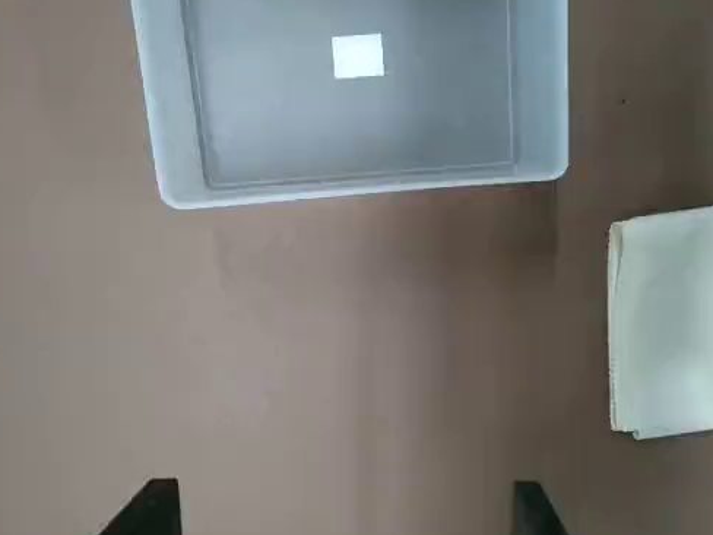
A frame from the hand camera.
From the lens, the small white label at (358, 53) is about 52.0 centimeters away.
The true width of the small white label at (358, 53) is 4.4 centimeters.
